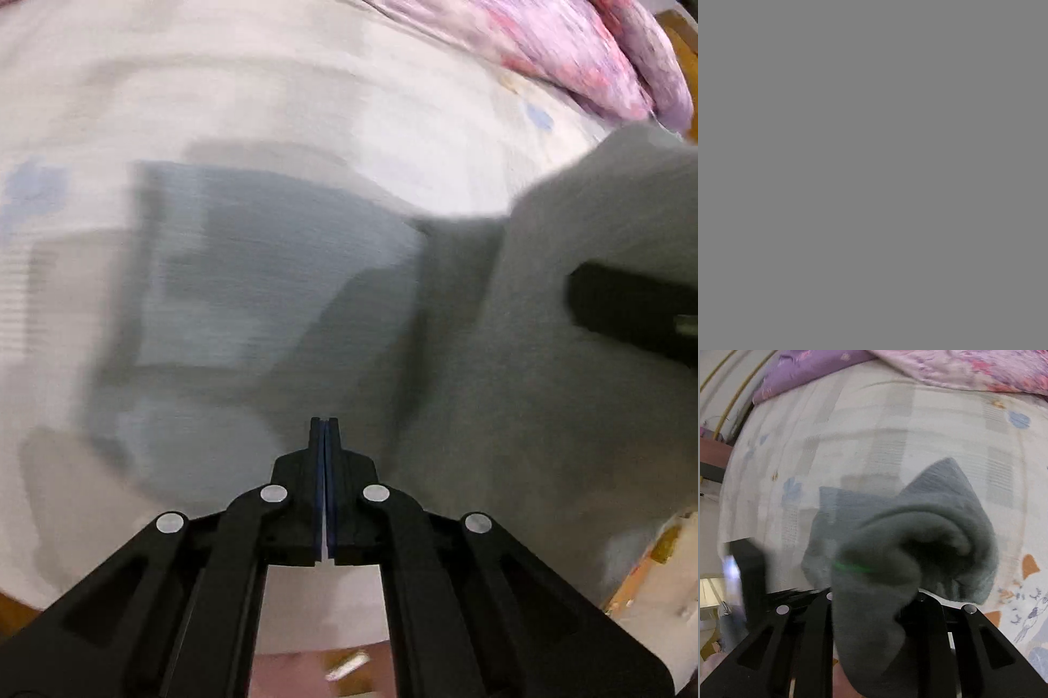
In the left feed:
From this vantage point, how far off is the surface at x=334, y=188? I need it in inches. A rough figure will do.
~8 inches
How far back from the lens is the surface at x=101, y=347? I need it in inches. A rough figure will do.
~6 inches
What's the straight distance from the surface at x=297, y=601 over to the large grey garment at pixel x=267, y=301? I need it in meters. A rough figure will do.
~0.21 meters
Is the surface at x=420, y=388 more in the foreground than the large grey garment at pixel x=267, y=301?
No
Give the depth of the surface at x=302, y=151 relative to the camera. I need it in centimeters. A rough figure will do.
~19 centimeters
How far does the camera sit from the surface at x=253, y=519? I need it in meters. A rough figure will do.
~0.07 meters
